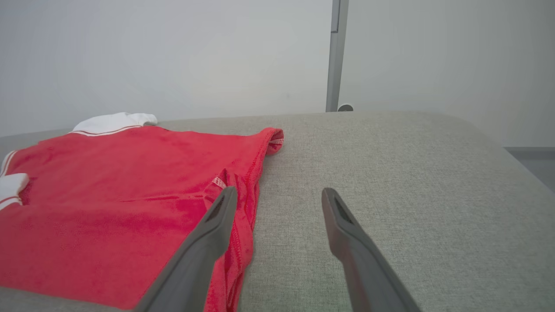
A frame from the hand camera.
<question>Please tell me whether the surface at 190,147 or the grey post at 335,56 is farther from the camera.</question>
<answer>grey post at 335,56</answer>
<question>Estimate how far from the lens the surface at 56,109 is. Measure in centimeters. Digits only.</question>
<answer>58.2</answer>
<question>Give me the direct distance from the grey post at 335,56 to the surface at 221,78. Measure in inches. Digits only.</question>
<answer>11.4</answer>
